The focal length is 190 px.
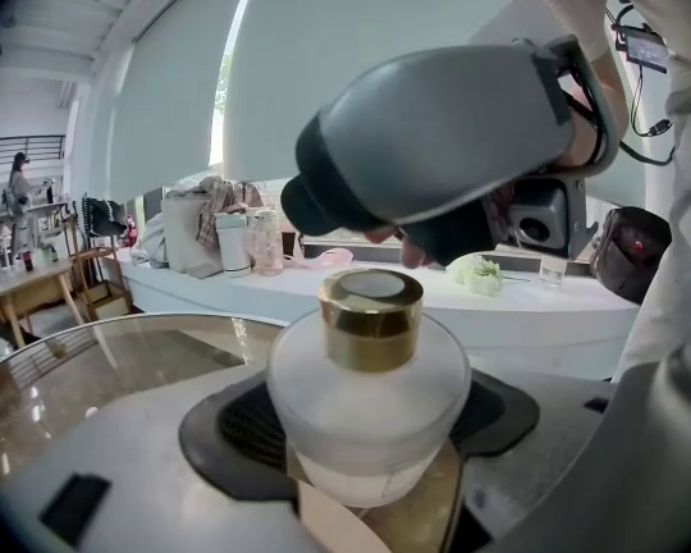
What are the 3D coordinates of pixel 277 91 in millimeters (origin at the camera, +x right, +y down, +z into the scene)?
(-259, -660, 507)

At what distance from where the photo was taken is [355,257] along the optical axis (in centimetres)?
71.4

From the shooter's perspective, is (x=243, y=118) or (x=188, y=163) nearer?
(x=243, y=118)

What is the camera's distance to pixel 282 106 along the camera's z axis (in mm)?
524

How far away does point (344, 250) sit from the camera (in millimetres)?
667

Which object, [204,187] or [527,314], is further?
[204,187]

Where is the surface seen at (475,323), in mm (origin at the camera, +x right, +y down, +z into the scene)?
(276, 104, 362)

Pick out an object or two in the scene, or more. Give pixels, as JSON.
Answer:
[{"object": "gold cap", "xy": [369, 315]}]

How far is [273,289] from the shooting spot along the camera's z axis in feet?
1.60

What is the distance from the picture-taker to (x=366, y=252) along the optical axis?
2.315 feet

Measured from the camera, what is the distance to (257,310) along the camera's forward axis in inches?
20.02

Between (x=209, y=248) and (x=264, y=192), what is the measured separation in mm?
292

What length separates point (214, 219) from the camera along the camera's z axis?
49.1cm

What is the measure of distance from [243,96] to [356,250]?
776 millimetres

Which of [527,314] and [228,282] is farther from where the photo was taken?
[228,282]

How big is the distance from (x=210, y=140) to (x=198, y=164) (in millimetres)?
122

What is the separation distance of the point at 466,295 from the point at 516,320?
0.431 ft

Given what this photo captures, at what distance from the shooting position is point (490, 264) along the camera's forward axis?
0.46 metres
